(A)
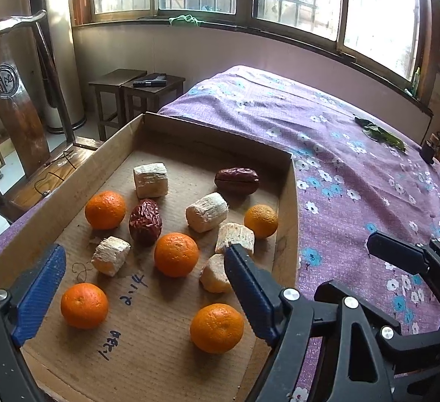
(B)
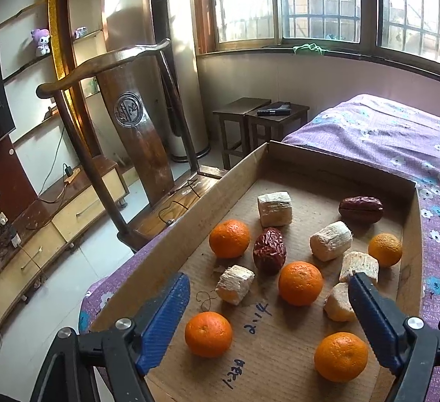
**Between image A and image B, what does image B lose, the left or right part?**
Right.

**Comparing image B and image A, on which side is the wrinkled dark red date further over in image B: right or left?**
Right.

